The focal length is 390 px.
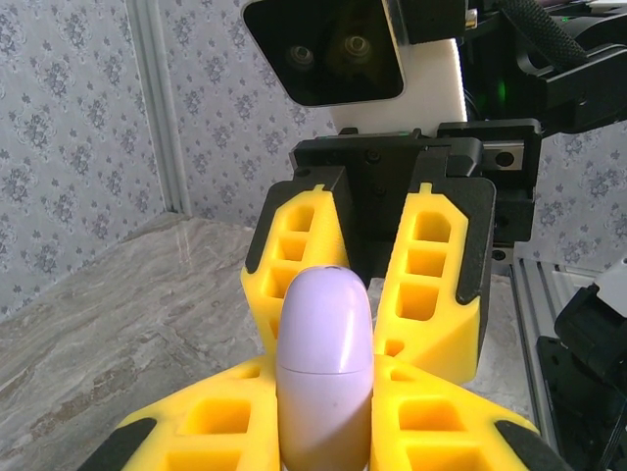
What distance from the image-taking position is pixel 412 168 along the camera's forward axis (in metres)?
0.14

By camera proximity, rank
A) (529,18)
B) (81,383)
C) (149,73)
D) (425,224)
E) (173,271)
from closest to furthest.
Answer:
(425,224) → (529,18) → (81,383) → (173,271) → (149,73)

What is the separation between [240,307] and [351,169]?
0.48m

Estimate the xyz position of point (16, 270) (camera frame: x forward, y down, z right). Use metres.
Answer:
(0.582, 0.053, -0.452)

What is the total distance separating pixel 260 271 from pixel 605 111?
7.36 inches

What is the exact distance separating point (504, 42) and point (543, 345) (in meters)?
0.47

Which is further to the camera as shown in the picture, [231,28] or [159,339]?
[231,28]

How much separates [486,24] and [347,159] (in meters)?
0.10

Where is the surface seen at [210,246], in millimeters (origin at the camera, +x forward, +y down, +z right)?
(737, 21, -194)

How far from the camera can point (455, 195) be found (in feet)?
0.39

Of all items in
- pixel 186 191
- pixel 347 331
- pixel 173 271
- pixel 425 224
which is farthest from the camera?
pixel 186 191

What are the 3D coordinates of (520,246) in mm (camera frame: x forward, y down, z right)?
(708, 21, 388)

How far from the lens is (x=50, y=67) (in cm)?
58.0

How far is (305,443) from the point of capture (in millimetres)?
74

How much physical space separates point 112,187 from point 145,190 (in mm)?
95

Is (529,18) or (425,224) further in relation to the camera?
(529,18)

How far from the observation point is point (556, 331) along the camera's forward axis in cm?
37.8

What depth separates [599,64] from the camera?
169 mm

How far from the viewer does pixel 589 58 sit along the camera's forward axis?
0.561 ft

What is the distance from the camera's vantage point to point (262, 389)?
0.253ft

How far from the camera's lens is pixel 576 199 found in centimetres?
64.3

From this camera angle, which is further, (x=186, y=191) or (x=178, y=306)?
(x=186, y=191)
